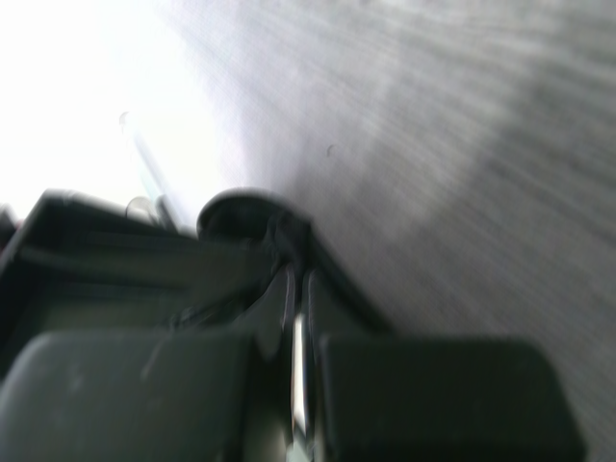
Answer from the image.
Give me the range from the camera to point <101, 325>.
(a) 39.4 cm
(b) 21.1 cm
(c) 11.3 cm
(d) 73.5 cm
c
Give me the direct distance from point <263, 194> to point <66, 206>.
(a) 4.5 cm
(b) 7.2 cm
b
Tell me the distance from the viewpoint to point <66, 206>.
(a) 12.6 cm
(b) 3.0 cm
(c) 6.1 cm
a
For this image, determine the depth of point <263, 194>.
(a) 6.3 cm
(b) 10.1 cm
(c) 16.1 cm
c
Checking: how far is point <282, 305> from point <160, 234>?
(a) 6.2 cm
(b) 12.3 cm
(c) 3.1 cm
a
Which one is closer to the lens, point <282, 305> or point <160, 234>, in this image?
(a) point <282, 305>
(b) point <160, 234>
a
